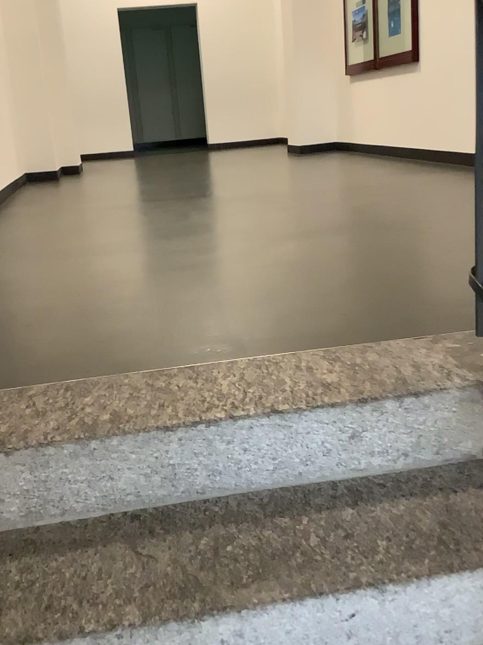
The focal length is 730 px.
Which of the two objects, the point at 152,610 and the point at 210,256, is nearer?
the point at 152,610

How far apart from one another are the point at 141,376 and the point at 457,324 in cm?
78

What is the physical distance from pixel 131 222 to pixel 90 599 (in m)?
2.91

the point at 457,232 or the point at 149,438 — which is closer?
the point at 149,438

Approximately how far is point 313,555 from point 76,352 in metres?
0.83

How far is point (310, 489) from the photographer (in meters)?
1.39

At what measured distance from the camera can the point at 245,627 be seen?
1126 millimetres

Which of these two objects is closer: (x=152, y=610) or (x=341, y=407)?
(x=152, y=610)

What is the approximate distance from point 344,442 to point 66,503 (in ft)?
1.75

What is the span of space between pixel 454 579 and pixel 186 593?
1.37 feet

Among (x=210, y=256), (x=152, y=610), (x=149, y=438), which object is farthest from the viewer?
(x=210, y=256)

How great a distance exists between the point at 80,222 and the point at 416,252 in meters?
2.11

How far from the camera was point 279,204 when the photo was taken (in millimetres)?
4043

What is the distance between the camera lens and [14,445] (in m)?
1.32

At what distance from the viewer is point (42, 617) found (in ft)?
3.59

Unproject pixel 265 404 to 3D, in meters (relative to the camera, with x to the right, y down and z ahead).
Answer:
(0.05, 0.16, 1.40)

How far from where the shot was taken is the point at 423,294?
6.77ft

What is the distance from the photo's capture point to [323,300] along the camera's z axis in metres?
2.07

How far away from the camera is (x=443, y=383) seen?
1.46m

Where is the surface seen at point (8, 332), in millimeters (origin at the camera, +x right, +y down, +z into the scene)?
(-646, 26, 1998)

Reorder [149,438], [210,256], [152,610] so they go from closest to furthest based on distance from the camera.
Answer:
[152,610] < [149,438] < [210,256]

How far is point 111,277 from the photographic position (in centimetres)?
259

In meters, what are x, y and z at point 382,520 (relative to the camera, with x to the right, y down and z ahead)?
(0.24, 0.34, 1.28)
